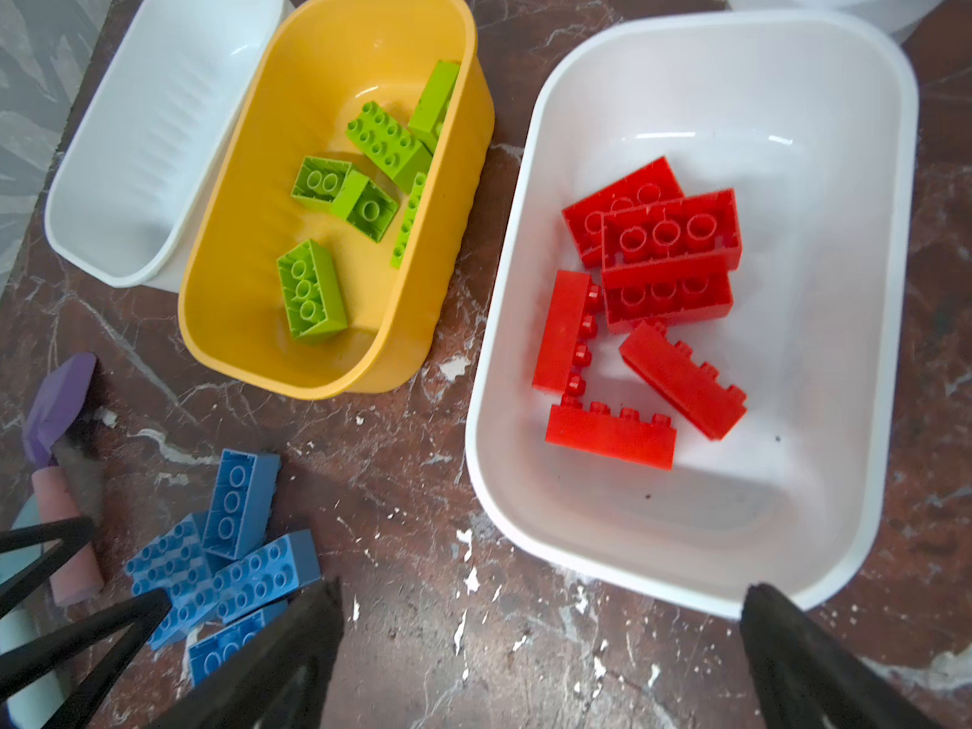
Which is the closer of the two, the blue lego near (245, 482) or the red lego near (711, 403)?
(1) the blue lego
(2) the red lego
2
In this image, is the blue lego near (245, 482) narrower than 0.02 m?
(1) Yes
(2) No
2
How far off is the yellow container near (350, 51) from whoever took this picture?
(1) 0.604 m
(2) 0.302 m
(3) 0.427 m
2
